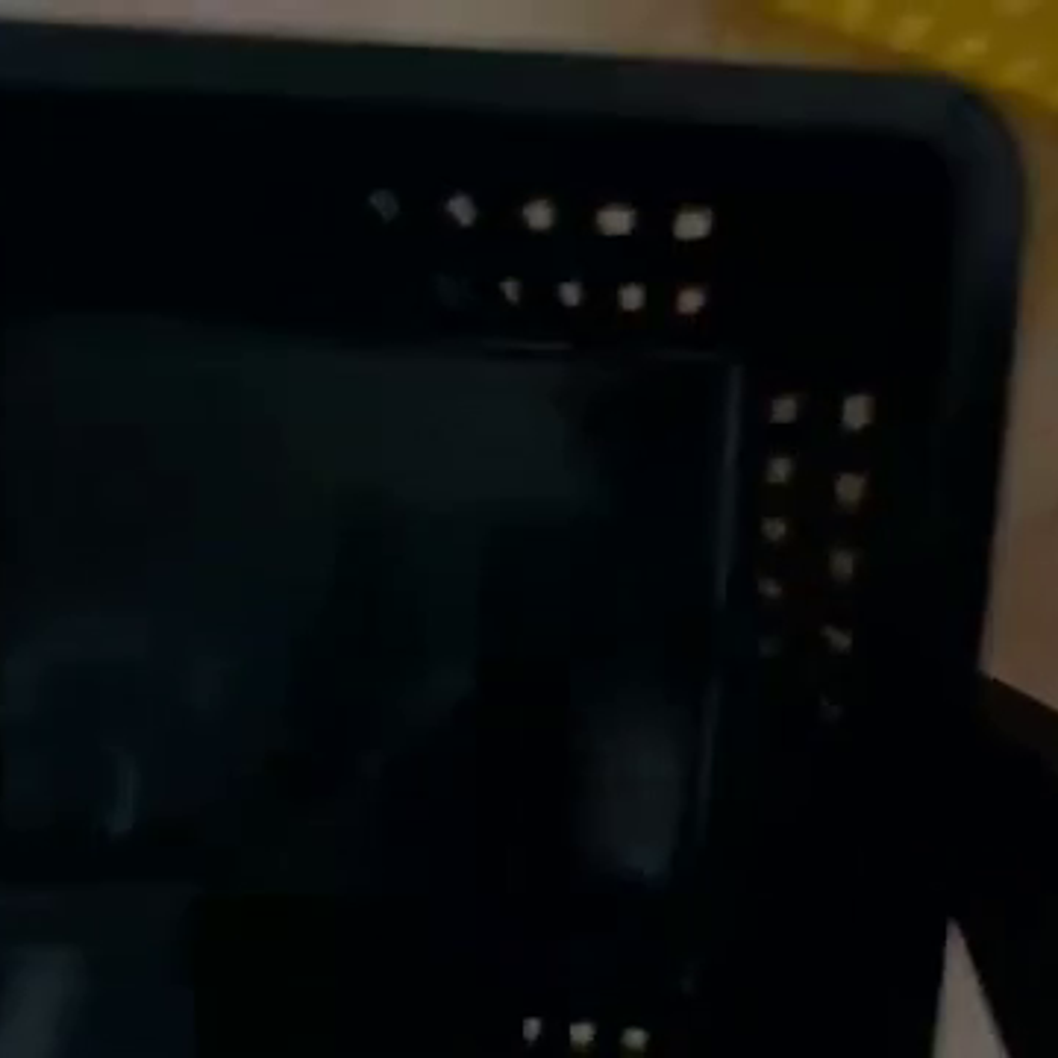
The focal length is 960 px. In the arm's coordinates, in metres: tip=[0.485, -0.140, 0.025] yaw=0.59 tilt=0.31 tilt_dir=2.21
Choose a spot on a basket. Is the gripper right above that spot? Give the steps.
Basket: at (365, 412)
Going straight down, the gripper lands at: (754, 688)
Offset right in the picture ≈ -0.052 m
Offset up in the picture ≈ 0.036 m
Picture right, in the arm's axes = (cos(yaw), sin(yaw)) = (cos(0.59), sin(0.59)) = (0.831, 0.556)
Picture up, in the arm's axes = (-sin(yaw), cos(yaw)) = (-0.556, 0.831)
Move = offset right × picture right + offset up × picture up = -0.052 × (0.831, 0.556) + 0.036 × (-0.556, 0.831) = (-0.063, 0.001) m
Goal = tip + move = (0.485, -0.140) + (-0.063, 0.001) = (0.422, -0.139) m
Distance to move = √((-0.063)² + 0.001²) = 0.063 m
Lined up (within 0.02 m)? 0.063 ≥ 0.02, so no
